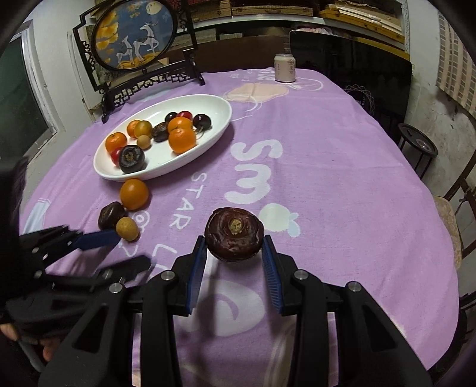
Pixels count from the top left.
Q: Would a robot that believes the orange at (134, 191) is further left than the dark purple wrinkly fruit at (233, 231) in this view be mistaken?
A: no
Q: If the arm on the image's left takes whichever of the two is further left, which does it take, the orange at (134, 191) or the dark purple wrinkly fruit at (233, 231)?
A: the orange
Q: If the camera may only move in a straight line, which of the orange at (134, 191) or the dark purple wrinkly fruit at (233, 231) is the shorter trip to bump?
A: the dark purple wrinkly fruit
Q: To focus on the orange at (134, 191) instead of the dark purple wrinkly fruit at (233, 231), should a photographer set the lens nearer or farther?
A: farther
